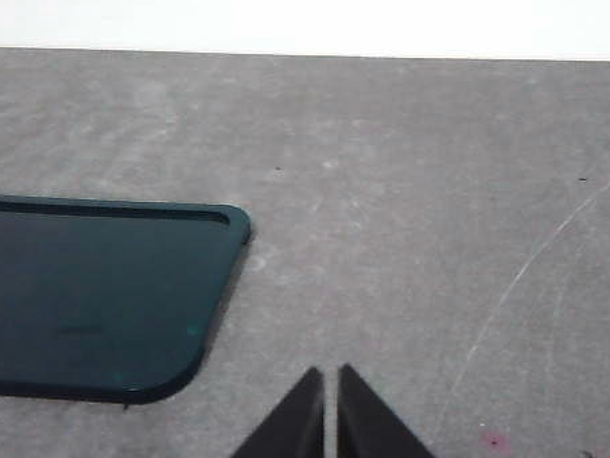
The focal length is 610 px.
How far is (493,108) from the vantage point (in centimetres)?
56.2

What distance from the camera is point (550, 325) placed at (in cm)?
30.8

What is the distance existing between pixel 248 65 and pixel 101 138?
219mm

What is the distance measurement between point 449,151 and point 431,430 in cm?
28.0

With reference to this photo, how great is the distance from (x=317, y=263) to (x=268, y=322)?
5.8 centimetres

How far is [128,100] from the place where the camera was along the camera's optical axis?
59.1 centimetres

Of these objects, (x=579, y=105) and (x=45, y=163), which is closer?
(x=45, y=163)

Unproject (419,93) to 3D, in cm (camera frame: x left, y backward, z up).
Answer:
(-11.2, -59.5, 13.3)

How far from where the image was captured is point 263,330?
1.014ft

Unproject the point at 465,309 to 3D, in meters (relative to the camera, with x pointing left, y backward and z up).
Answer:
(-0.085, -0.320, -0.043)

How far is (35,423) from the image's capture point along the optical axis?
0.263 m

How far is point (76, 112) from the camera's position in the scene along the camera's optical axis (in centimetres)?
56.6

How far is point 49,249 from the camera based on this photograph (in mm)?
371

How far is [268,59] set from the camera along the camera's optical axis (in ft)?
2.280

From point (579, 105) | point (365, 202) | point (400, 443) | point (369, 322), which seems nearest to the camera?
point (400, 443)

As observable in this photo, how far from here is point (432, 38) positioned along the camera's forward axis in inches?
26.64

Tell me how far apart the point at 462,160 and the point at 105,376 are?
310mm

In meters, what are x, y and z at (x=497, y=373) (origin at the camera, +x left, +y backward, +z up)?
(-0.090, -0.280, -0.068)

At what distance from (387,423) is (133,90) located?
1.885 ft

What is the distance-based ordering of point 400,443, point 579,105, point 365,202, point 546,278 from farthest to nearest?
point 579,105 → point 365,202 → point 546,278 → point 400,443

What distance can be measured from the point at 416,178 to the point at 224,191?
14.1cm

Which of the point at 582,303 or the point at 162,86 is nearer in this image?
the point at 582,303

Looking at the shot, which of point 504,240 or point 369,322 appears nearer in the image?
point 369,322
